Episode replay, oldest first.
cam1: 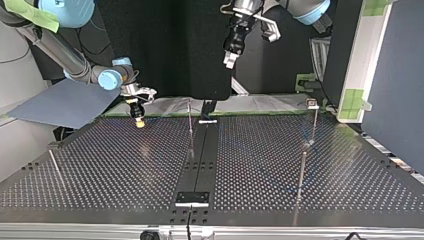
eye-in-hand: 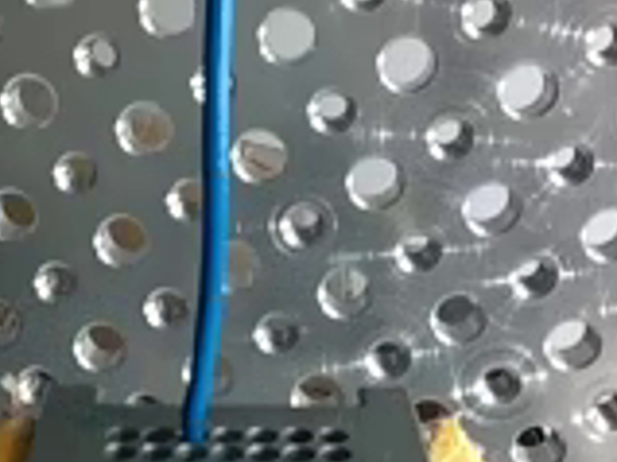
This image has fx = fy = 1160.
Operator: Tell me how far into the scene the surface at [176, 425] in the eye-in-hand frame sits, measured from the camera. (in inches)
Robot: Approximately 4.8 inches.
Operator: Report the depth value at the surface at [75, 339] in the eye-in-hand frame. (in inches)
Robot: Approximately 8.1 inches.
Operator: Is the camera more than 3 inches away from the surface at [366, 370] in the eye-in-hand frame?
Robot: Yes.
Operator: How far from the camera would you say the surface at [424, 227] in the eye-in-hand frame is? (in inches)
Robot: Approximately 7.9 inches.
